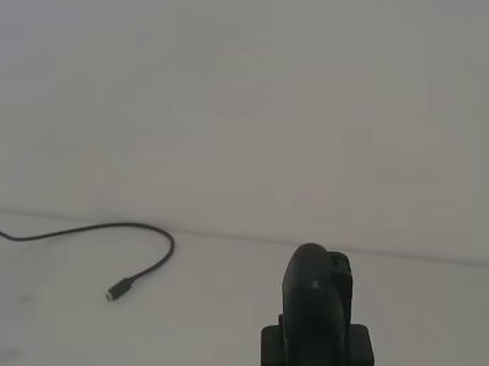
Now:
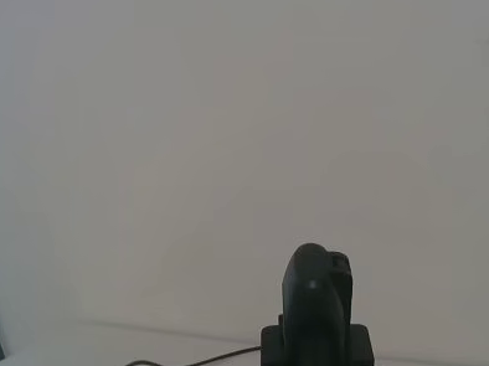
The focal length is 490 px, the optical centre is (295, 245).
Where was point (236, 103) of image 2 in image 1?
out of view
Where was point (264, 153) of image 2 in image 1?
[121, 7]
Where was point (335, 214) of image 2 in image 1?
[194, 83]
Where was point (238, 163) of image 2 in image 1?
[91, 15]
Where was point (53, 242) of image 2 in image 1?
out of view
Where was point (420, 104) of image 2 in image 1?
out of view
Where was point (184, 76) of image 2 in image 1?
out of view
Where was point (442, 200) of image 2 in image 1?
[298, 76]
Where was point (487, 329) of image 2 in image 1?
[330, 209]
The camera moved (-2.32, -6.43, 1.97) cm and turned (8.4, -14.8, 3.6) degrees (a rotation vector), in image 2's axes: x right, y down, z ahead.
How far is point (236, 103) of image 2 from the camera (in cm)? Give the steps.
In image 1: out of view, so can't triangulate
Depth by eye ≈ 58.6 cm
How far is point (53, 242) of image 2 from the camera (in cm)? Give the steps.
In image 1: out of view, so can't triangulate
Depth by eye ≈ 84.3 cm
